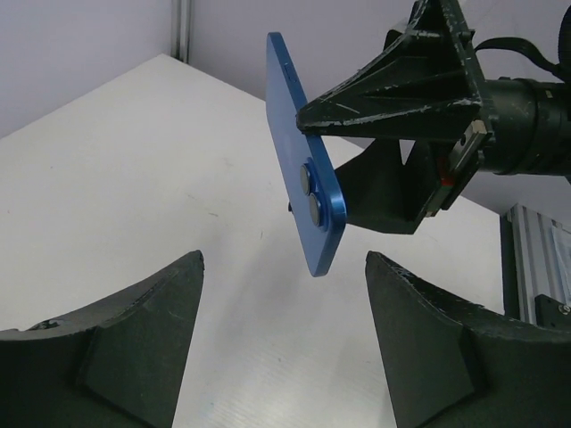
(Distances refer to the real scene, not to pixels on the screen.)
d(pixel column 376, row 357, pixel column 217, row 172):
0.323 m
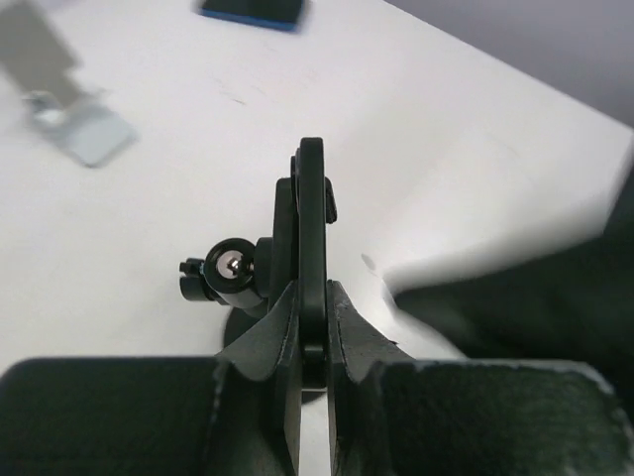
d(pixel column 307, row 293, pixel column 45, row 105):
0.403 m
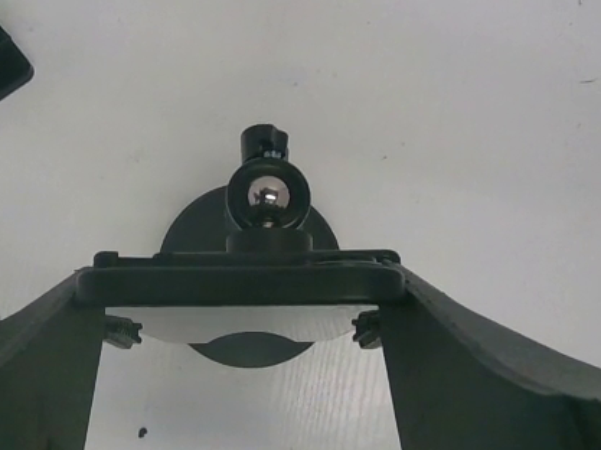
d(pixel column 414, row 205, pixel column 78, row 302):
0.284 m
